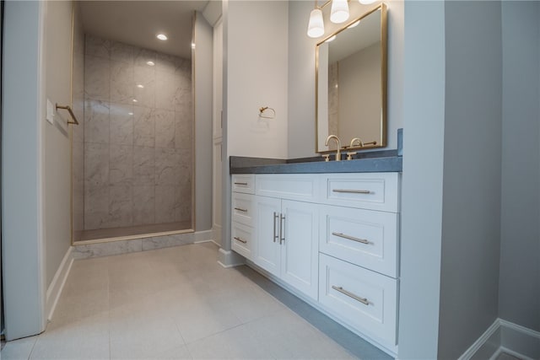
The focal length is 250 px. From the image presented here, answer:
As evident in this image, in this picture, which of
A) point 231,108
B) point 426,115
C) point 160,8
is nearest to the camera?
point 426,115

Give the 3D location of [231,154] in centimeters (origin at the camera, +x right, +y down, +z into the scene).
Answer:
(-34, -23, 225)

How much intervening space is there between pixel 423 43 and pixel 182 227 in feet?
11.0

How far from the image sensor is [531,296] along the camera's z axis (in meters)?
1.12

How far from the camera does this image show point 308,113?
228 cm

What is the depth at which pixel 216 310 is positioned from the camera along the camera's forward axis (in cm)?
149

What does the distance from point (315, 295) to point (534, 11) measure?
1667mm

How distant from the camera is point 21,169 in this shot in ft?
3.95

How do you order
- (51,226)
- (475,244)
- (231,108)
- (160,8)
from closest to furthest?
(475,244), (51,226), (231,108), (160,8)

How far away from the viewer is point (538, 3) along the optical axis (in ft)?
3.64

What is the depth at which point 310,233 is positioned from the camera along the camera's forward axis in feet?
4.60

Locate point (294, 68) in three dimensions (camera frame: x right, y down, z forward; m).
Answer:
(0.23, -1.07, 2.42)

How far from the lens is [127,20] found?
3.18 m

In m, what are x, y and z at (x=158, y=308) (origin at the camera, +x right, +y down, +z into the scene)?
(-0.67, 0.77, 1.52)

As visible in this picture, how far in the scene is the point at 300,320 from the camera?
4.59 ft

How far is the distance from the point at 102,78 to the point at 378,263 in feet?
13.8

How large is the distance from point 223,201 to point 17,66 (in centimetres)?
156

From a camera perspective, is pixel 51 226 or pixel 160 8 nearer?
pixel 51 226

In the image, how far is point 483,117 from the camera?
102 centimetres

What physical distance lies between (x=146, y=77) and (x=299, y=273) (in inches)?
150

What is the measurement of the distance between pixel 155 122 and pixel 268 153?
7.96 feet

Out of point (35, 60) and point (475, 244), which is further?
point (35, 60)

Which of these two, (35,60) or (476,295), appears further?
(35,60)
